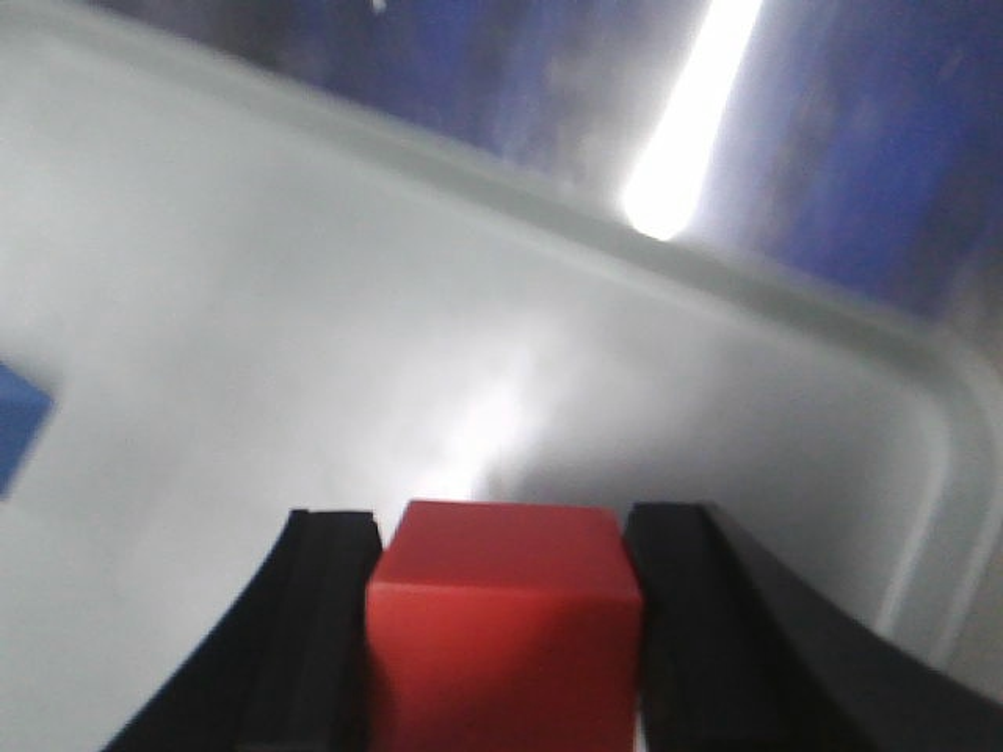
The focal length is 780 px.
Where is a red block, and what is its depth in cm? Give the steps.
Position in the image: (503, 607)
Edge pixels: (367, 626), (640, 626)
Apparent span = 640 - 367 = 273 px
True span: about 3.2 cm
Depth = focal length * true span / apparent span = 780 * 3.2 / 273 = 9.1 cm
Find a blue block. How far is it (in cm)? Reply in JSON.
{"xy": [25, 406], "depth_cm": 22.2}
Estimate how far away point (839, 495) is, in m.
0.199
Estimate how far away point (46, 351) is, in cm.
24.5
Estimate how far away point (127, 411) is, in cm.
23.6
